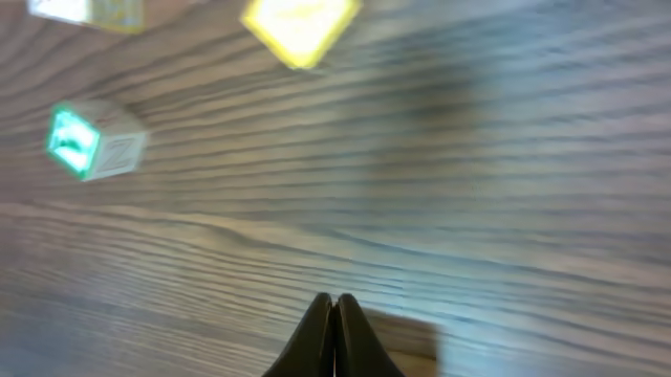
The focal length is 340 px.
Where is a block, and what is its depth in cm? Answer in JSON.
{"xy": [99, 135], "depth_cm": 16.2}
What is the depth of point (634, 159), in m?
0.125
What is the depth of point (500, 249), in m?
0.148
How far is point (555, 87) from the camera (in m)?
0.127
